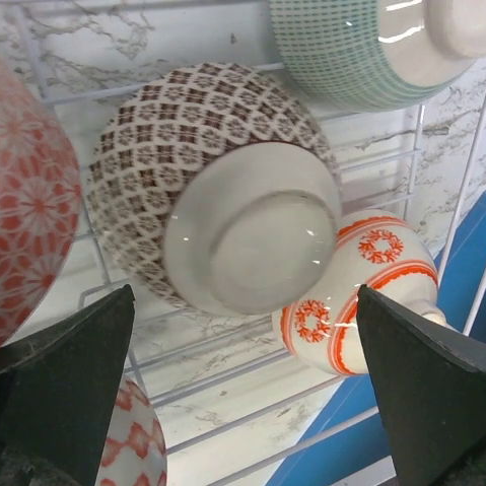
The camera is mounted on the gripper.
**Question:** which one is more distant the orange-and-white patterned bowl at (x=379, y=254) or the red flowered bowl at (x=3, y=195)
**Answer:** The orange-and-white patterned bowl

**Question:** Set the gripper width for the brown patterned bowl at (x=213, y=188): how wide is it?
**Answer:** 9.6 centimetres

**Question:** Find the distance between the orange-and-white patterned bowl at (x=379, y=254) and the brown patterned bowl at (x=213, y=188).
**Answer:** 12.2 centimetres

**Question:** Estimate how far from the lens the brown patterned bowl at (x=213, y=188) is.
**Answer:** 12.7 centimetres

